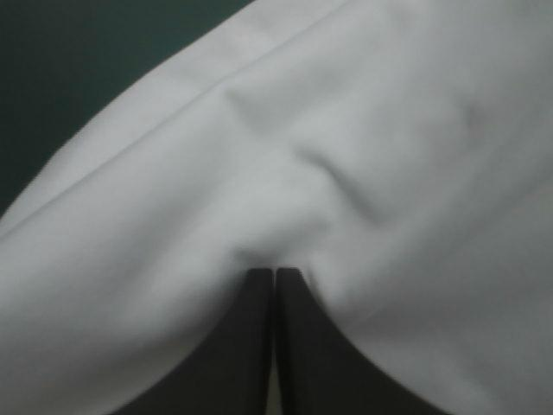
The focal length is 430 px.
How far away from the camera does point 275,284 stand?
110mm

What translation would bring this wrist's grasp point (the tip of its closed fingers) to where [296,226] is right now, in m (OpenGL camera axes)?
(0.005, 0.020, -0.003)

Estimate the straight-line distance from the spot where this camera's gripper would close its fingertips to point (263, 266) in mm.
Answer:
10

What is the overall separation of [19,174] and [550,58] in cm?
16.3

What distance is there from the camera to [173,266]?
11.7 cm

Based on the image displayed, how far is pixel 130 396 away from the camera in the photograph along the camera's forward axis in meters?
0.12

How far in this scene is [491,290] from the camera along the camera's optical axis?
134 millimetres

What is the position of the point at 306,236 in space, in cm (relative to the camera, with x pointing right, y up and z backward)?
(1.0, -1.5, -12.4)

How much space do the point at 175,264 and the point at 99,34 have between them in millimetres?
68

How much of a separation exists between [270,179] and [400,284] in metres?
0.05

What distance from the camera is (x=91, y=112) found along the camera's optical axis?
121 millimetres

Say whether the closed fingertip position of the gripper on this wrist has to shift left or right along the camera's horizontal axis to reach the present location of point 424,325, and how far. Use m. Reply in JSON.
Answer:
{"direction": "right", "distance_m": 0.045}

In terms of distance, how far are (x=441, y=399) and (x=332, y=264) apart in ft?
0.17

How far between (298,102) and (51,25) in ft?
0.23

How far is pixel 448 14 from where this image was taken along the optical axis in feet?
0.44

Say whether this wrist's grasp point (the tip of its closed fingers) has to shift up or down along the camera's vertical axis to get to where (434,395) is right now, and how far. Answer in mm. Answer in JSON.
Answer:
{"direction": "down", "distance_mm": 31}

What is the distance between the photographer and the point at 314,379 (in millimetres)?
67

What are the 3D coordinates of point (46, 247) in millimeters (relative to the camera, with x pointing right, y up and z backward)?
(-58, -16, -110)

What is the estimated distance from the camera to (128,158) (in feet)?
0.38

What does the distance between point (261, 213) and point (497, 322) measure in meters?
0.08

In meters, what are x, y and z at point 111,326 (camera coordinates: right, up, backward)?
(-0.042, -0.036, -0.112)

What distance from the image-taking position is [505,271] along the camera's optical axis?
5.28 inches
